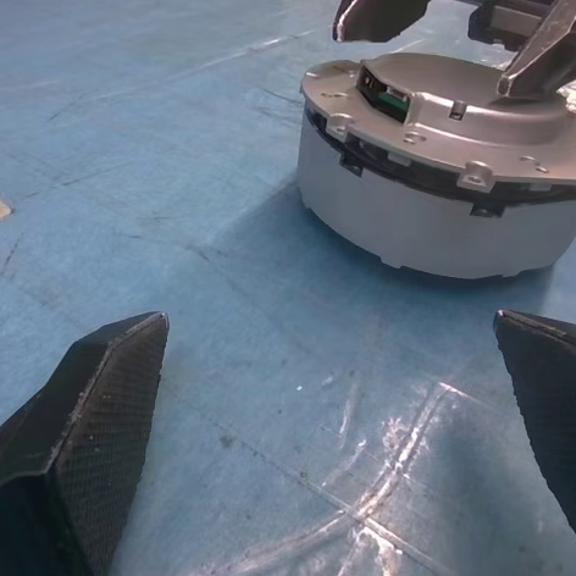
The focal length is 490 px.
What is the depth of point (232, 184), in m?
0.18
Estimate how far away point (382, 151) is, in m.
0.12
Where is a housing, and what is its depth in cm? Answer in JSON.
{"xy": [436, 210], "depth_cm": 12.2}
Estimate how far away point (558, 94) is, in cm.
13.2
